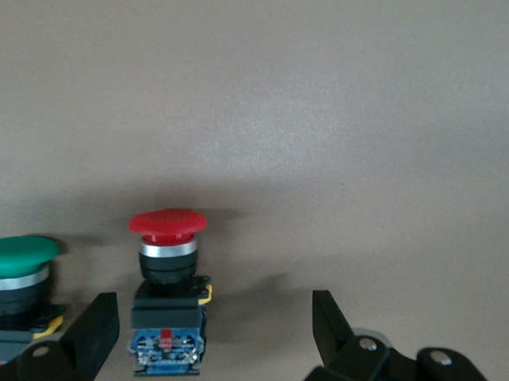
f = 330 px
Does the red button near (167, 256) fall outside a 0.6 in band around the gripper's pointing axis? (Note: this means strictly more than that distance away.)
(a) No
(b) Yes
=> (b)
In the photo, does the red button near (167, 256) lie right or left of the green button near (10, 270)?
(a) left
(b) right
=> (b)
